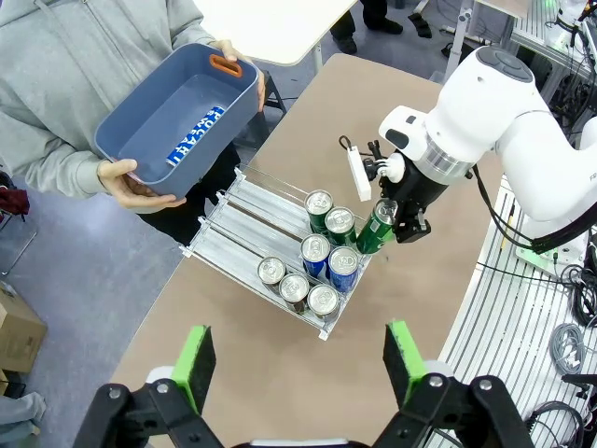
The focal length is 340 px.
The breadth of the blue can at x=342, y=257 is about 47 mm.
